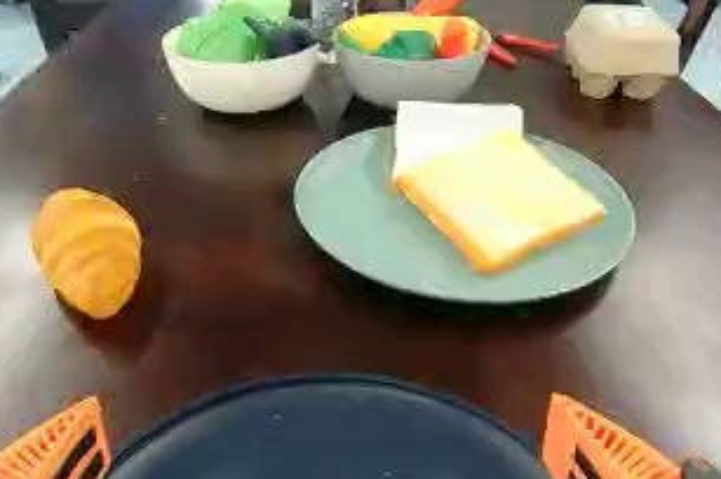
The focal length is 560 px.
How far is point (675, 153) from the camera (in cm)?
52.6
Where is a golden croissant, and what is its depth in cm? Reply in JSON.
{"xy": [90, 254], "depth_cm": 35.8}
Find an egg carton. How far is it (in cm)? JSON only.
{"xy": [623, 48], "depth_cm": 58.7}
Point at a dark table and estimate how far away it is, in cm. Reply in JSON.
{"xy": [233, 339], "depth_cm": 34.8}
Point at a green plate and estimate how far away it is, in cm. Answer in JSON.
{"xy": [351, 219], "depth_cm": 43.3}
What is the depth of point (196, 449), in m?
0.276
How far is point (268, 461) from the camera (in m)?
0.275
